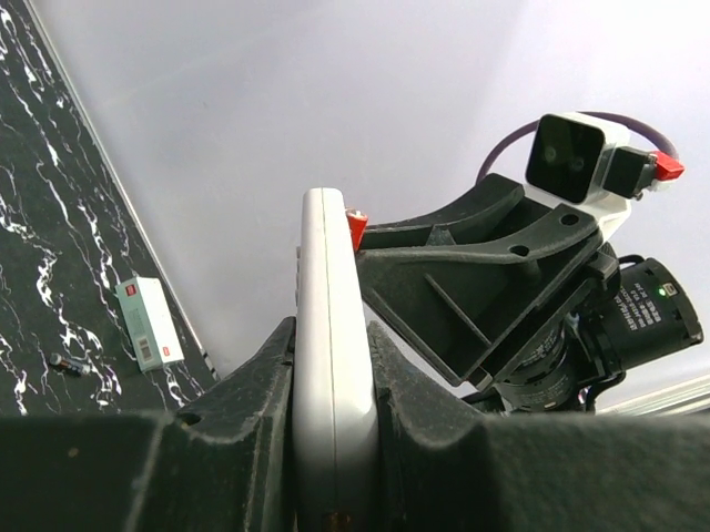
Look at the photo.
lens-to-point [153, 247] distance: 770 millimetres
est. distance point [201, 141] to point [199, 405]: 721 millimetres
camera range to point [426, 501]: 56 millimetres
closest between point [378, 122] and point [317, 371]: point [317, 371]
distance from camera to point [199, 405]: 83 millimetres
camera depth of point [201, 141]: 738 millimetres
point [292, 282] camera range: 793 millimetres
point [292, 282] to point [317, 371] dist: 700 millimetres
